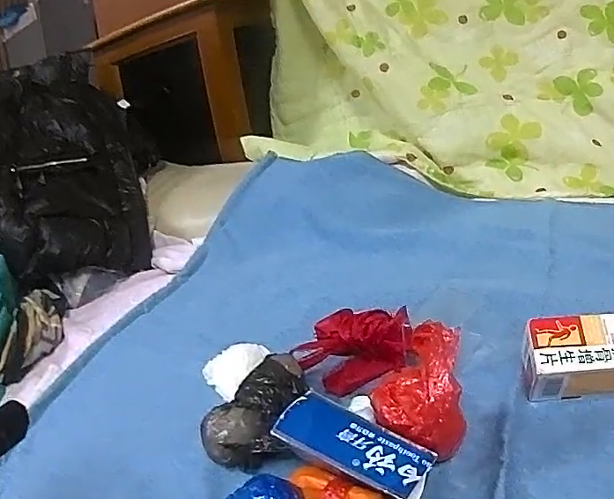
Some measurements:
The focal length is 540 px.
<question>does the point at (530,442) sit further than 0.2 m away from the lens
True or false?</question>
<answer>True</answer>
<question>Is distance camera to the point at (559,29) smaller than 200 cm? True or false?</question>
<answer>True</answer>
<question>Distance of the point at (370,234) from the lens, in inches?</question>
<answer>29.2 in</answer>
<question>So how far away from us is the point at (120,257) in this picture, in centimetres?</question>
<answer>88.3 cm</answer>
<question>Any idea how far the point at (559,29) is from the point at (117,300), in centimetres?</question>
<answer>93.0 cm</answer>
